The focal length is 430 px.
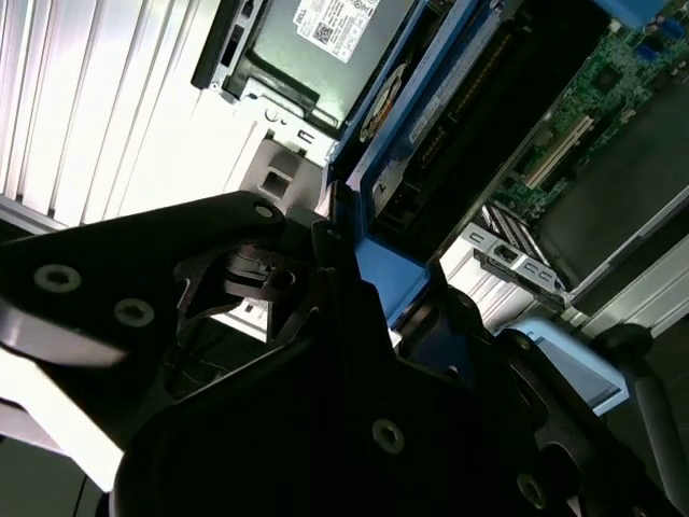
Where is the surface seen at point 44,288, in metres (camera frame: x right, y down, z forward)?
(-0.046, 0.005, 0.065)

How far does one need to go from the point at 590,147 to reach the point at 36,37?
1.902 feet

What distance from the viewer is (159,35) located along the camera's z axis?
0.422 meters

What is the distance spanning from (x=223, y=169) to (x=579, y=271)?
382 mm

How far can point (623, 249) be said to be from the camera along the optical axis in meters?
0.327

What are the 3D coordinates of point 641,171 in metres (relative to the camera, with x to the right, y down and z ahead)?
(0.254, -0.072, 0.360)

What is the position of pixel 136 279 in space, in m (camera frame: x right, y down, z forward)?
(-0.036, 0.004, 0.074)

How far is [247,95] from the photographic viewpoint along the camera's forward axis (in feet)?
0.921

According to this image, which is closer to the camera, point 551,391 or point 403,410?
point 403,410

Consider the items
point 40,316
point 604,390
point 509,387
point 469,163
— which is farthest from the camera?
point 604,390

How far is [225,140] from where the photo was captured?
47.4 centimetres

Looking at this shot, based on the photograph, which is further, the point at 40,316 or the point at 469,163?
the point at 469,163

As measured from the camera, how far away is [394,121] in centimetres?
15.6

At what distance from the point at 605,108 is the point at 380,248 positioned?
1.325 feet

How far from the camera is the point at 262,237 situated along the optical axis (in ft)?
0.343

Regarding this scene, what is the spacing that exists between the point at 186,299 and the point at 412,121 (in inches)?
3.72

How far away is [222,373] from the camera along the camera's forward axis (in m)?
1.780

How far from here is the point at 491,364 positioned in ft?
0.318

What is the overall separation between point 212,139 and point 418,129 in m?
0.389

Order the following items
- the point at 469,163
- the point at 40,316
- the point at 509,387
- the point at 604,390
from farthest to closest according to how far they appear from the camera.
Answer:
the point at 604,390, the point at 469,163, the point at 509,387, the point at 40,316

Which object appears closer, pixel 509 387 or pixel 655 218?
pixel 509 387

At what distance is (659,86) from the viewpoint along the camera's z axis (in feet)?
1.316

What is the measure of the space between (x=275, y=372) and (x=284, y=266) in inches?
1.54
